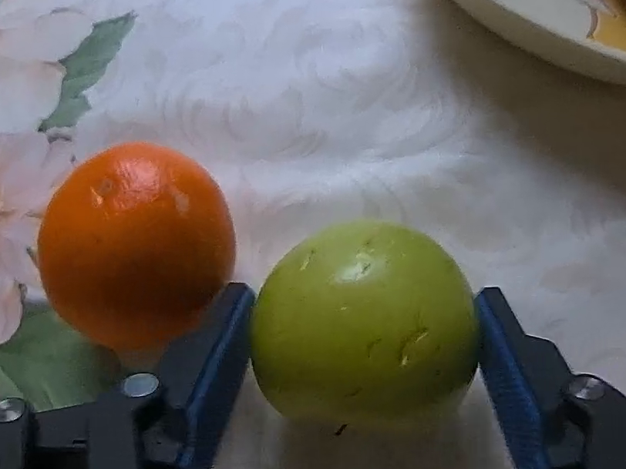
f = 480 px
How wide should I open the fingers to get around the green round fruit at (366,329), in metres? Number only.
0.049

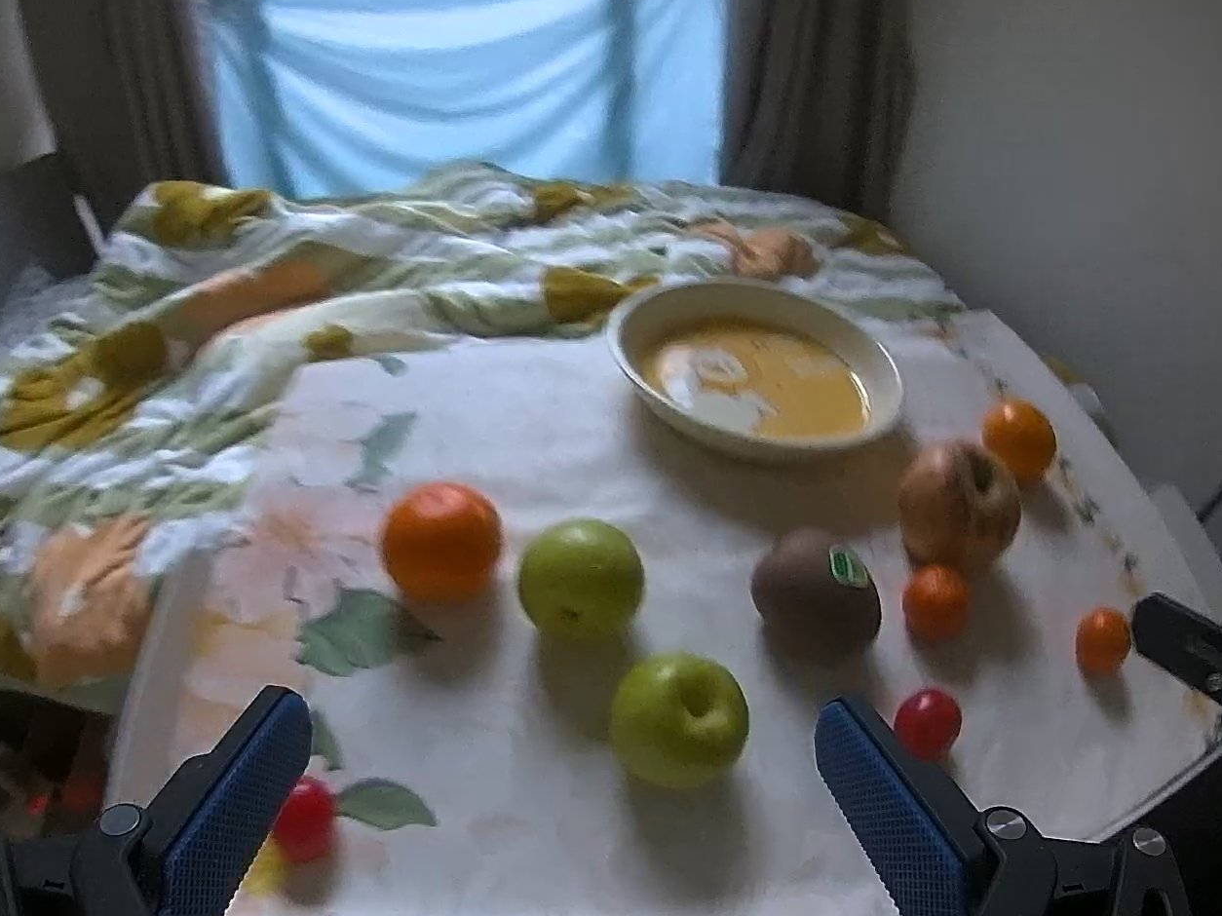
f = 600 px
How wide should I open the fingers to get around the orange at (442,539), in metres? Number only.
0.054

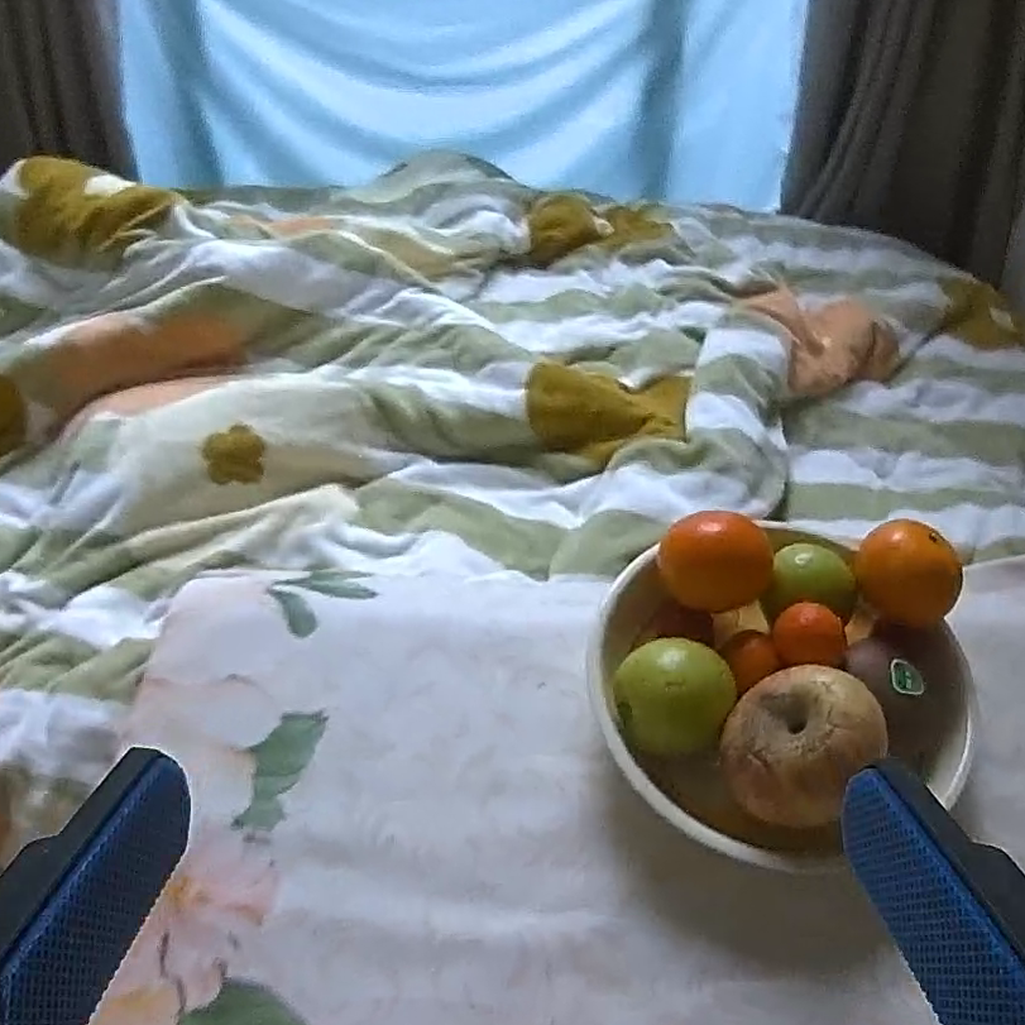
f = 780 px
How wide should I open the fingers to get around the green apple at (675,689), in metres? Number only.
0.054

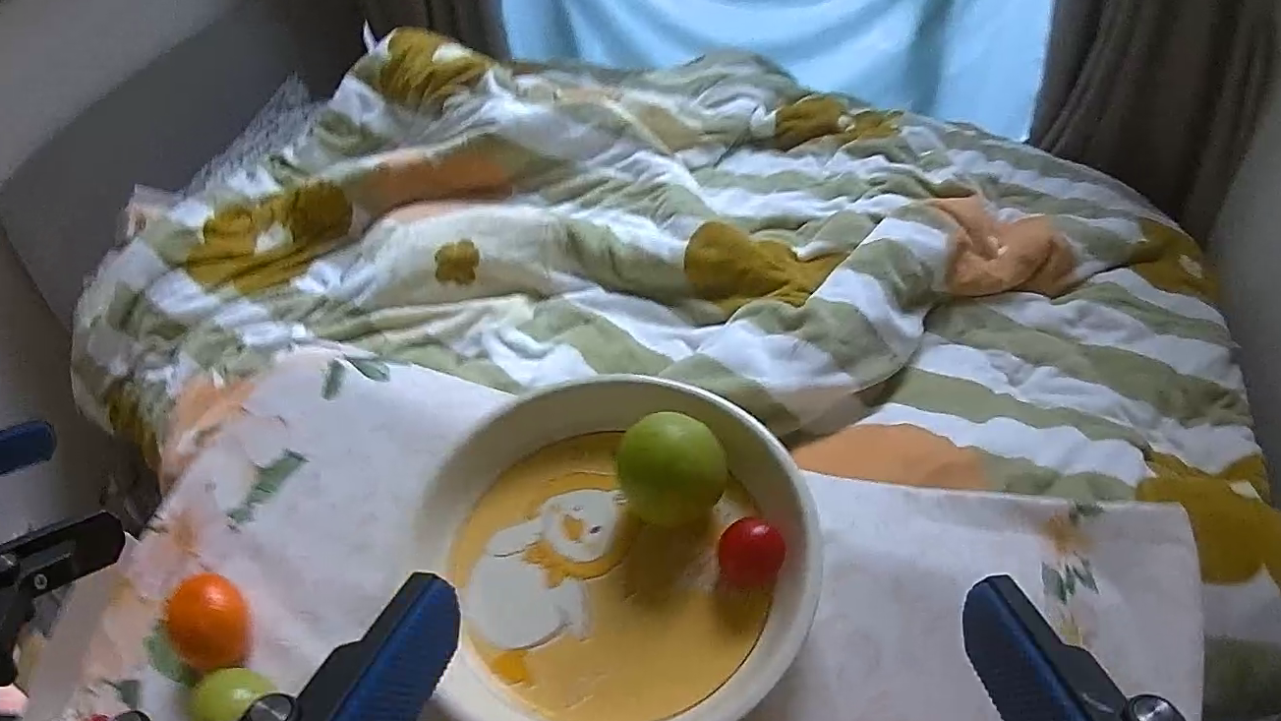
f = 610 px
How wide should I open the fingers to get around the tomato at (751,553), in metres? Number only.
0.030

